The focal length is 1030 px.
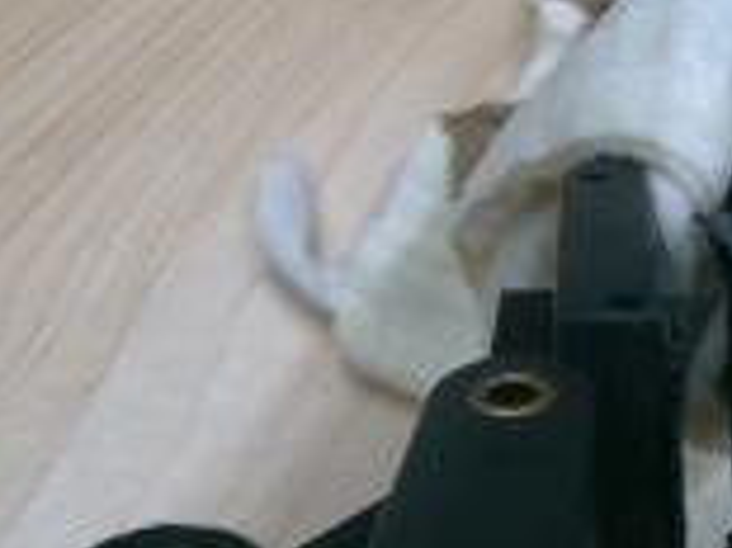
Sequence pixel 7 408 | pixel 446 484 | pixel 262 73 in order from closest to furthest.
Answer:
1. pixel 446 484
2. pixel 7 408
3. pixel 262 73

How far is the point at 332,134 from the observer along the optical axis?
20.1 centimetres

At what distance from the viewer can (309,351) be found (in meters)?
0.179

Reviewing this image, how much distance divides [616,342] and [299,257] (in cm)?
11.6

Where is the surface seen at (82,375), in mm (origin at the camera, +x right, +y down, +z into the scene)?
(-44, 16, 180)

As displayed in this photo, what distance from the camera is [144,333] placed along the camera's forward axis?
7.22 inches

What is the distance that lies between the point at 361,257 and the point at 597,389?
4.25 inches

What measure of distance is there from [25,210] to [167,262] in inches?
1.07

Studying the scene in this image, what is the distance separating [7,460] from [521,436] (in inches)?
4.86

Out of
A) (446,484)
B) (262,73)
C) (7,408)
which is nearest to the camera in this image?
(446,484)

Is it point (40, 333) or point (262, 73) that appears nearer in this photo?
point (40, 333)

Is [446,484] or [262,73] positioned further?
[262,73]

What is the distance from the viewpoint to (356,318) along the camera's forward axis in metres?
0.178

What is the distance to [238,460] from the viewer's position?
0.171 m

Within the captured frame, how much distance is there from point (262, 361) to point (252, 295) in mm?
13

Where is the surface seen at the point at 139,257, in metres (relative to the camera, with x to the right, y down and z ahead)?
(-0.037, -0.003, 0.191)

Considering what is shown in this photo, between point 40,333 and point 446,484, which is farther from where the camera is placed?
point 40,333

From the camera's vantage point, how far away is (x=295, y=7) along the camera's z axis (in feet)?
0.713

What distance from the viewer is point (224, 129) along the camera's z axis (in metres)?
0.203

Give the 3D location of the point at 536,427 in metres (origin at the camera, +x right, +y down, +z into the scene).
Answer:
(0.012, 0.011, 0.070)

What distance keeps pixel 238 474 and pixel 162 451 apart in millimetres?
13

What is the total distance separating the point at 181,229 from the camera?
19.3 cm

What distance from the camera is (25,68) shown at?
8.40 inches
